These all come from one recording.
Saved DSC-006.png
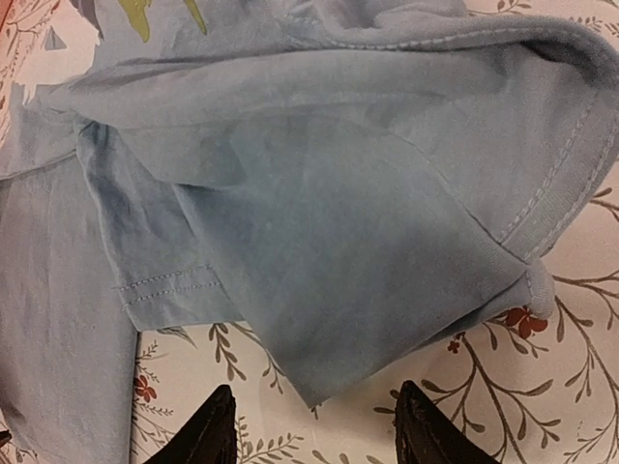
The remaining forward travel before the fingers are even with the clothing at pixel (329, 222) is 3.3 centimeters.
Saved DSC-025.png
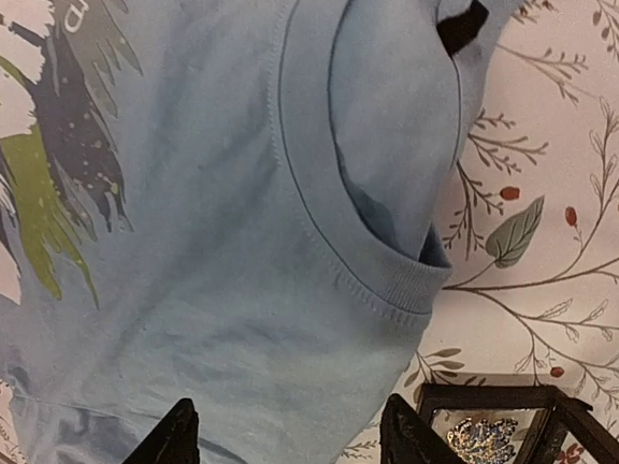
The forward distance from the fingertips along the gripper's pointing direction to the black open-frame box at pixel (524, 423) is 1.2 centimeters.
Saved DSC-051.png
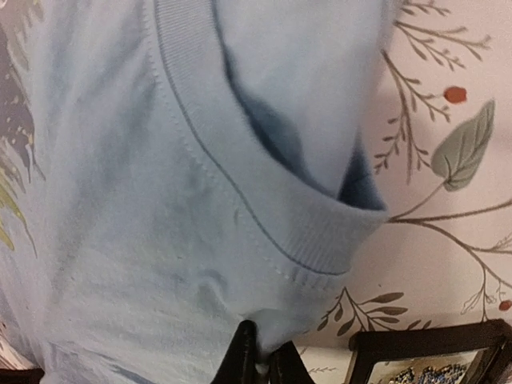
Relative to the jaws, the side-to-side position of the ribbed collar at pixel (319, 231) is 1.7 centimeters right.
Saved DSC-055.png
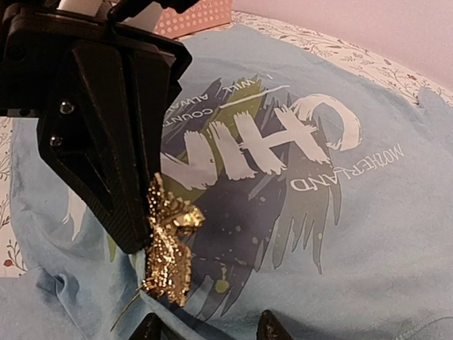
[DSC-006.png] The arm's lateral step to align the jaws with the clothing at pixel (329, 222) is 0.4 centimeters right.
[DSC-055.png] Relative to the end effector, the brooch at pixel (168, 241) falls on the left.
